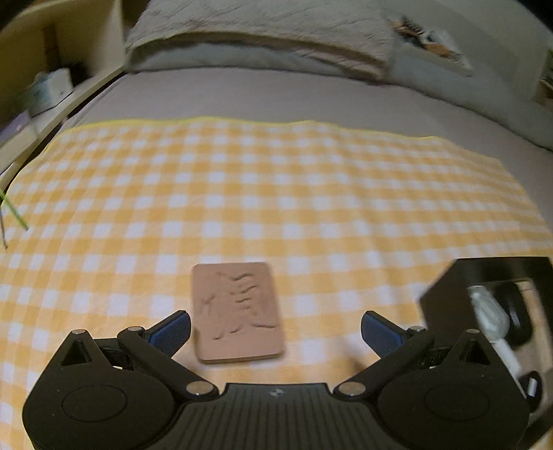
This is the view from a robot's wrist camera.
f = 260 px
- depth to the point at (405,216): 0.288 m.
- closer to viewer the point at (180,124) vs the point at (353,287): The point at (353,287).
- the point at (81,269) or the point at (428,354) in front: The point at (428,354).
